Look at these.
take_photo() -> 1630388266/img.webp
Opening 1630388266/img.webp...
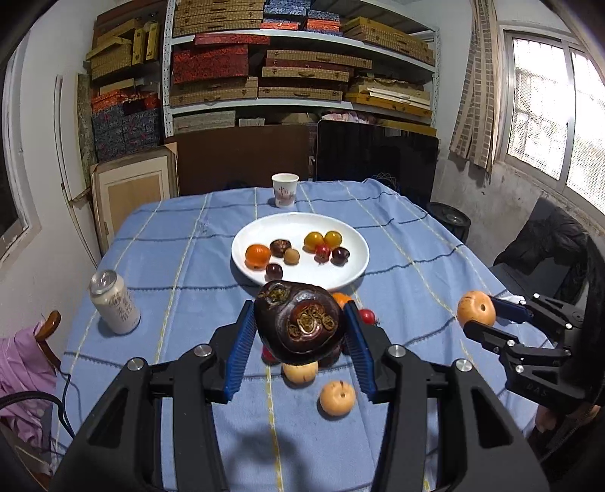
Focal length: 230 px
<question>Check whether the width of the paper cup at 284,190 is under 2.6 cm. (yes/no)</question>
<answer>No</answer>
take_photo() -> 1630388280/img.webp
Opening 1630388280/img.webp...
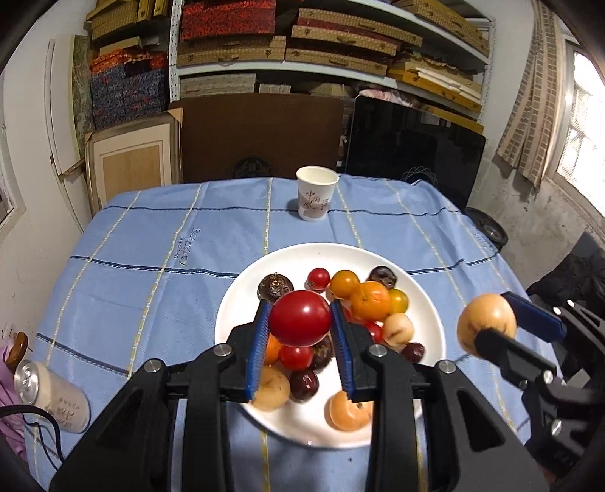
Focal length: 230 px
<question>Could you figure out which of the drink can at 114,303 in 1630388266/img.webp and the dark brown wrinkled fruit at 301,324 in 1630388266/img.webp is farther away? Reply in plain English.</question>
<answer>It would be the drink can.</answer>
